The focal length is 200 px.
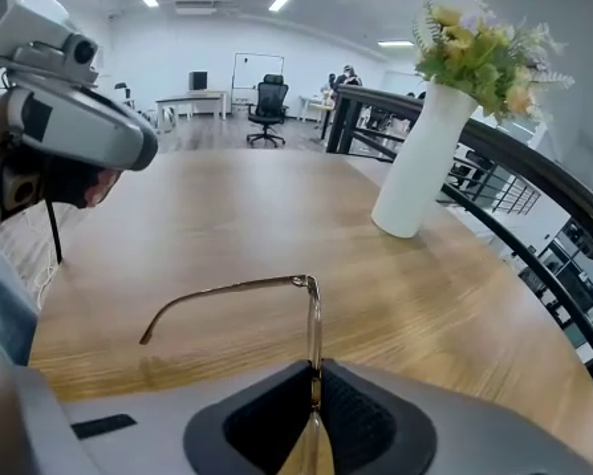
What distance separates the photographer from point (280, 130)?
14.029ft

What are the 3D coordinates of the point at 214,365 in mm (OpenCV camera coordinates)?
(-68, 100, 137)

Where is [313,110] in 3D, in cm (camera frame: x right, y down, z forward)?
(40.3, -342.3, 499.6)

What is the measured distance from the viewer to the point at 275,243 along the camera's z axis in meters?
0.261

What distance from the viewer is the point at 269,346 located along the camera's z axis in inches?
6.13

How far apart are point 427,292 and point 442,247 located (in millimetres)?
144

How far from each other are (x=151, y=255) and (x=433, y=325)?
343 millimetres

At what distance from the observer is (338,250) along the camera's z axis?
26.7 cm

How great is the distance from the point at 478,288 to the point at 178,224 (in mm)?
469

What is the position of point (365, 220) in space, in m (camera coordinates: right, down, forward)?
(0.120, -0.031, 0.338)

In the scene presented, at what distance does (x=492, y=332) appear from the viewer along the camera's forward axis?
178mm

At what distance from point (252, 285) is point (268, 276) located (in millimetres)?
21

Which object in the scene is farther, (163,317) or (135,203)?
(135,203)

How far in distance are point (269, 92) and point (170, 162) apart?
10.869ft

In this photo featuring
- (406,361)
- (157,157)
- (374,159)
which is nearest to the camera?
(406,361)

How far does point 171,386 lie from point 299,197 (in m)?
0.330

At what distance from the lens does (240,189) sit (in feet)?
1.206

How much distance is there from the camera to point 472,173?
7.190ft

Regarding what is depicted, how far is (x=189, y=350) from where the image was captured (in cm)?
14.3

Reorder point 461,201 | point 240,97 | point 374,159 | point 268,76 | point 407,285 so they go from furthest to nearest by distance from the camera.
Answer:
point 240,97
point 268,76
point 374,159
point 461,201
point 407,285

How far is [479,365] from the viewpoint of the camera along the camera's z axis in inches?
5.64

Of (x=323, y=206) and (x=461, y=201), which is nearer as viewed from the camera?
(x=323, y=206)
